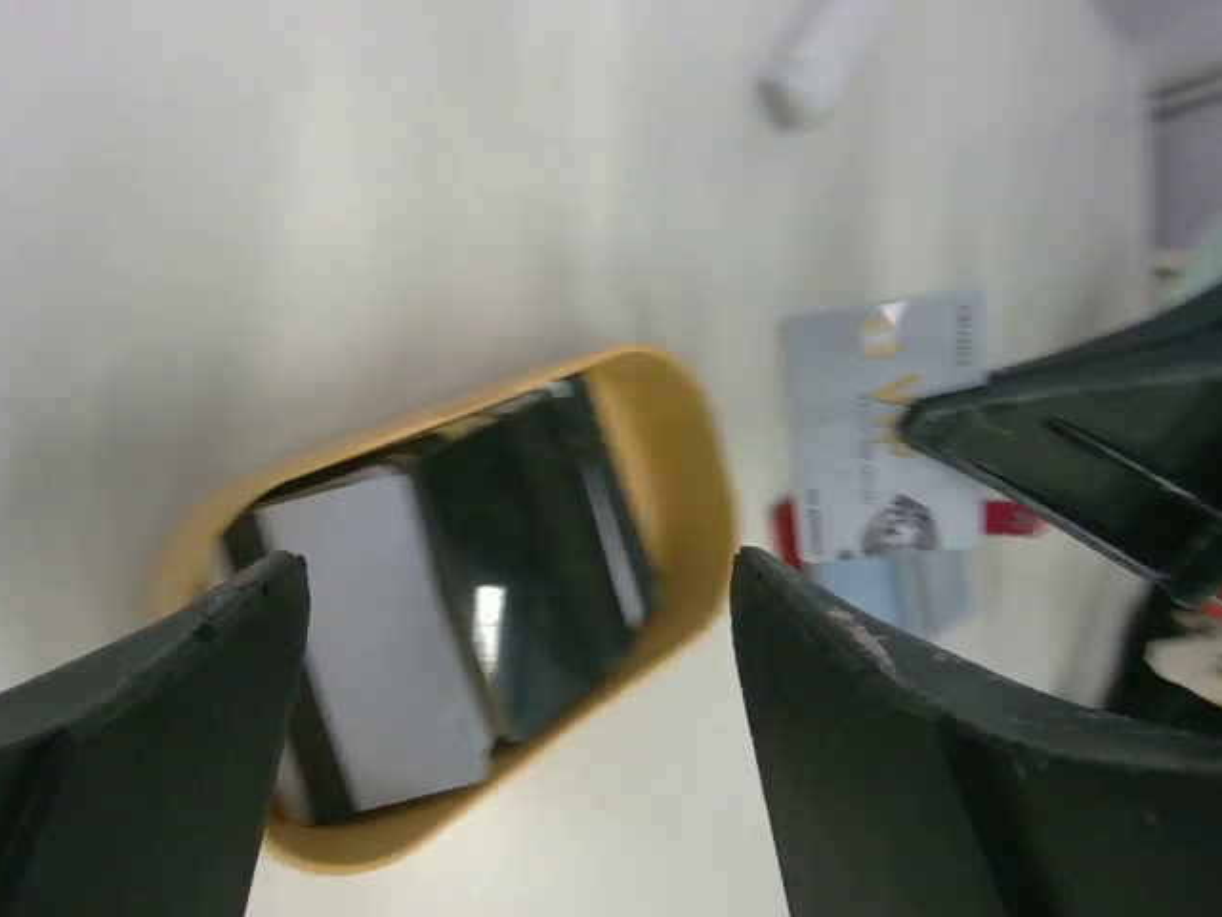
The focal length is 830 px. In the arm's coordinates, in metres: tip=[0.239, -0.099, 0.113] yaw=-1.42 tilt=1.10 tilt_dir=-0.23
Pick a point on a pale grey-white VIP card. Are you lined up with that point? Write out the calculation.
Pale grey-white VIP card: at (875, 354)
Spot straight below the gripper: (352, 556)
Gap right in the picture ≈ 0.132 m
Gap up in the picture ≈ 0.056 m
Picture right, in the arm's axes = (cos(yaw), sin(yaw)) = (cos(-1.42), sin(-1.42)) = (0.150, -0.989)
Picture up, in the arm's axes = (-sin(yaw), cos(yaw)) = (0.989, 0.150)
Move = gap right * picture right + gap up * picture up = 0.132 * (0.150, -0.989) + 0.056 * (0.989, 0.150) = (0.075, -0.122) m
Target = tip + move = (0.239, -0.099) + (0.075, -0.122) = (0.314, -0.221) m
Length of the move = sqrt(0.075^2 + (-0.122)^2) = 0.143 m
Lined up (within 0.02 m)? 0.143 >= 0.02, so no
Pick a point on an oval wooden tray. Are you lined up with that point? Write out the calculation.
Oval wooden tray: at (657, 421)
Spot straight below the gripper: (352, 556)
Gap right in the picture ≈ 0.128 m
Gap up in the picture ≈ 0.046 m
Picture right, in the arm's axes = (cos(yaw), sin(yaw)) = (cos(-1.42), sin(-1.42)) = (0.150, -0.989)
Picture up, in the arm's axes = (-sin(yaw), cos(yaw)) = (0.989, 0.150)
Move = gap right * picture right + gap up * picture up = 0.128 * (0.150, -0.989) + 0.046 * (0.989, 0.150) = (0.065, -0.120) m
Target = tip + move = (0.239, -0.099) + (0.065, -0.120) = (0.304, -0.219) m
Length of the move = sqrt(0.065^2 + (-0.120)^2) = 0.136 m
Lined up (within 0.02 m)? 0.136 >= 0.02, so no
